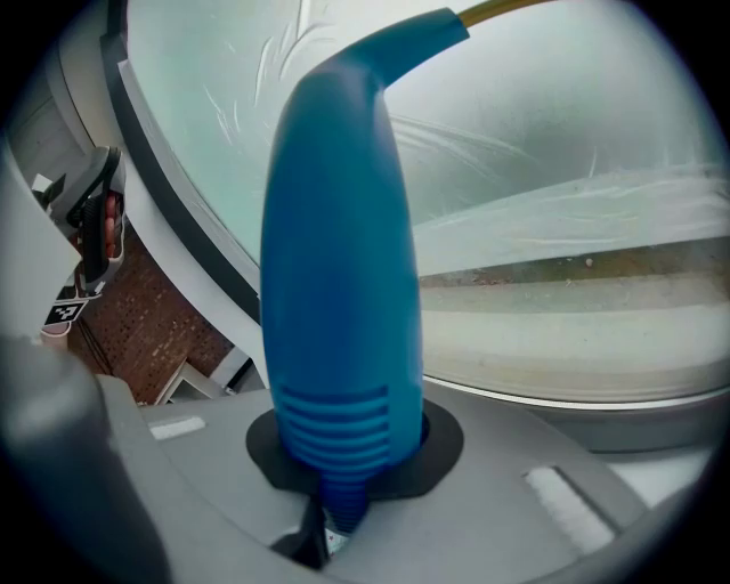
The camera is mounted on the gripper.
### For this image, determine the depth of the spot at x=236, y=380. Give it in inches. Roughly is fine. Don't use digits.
seventy-two inches

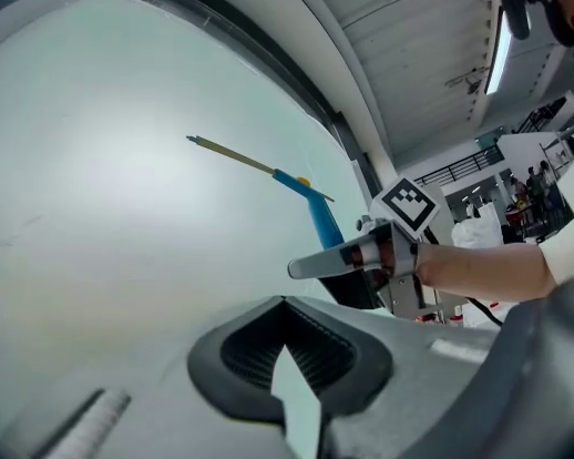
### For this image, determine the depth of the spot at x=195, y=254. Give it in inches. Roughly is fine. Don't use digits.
seven inches

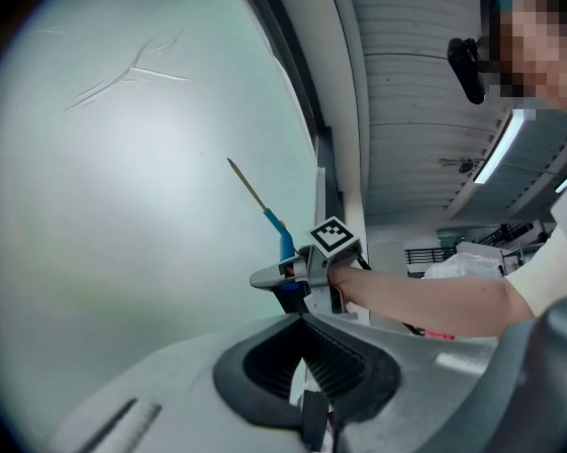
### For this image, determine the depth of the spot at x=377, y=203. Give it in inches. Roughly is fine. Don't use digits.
ninety-seven inches

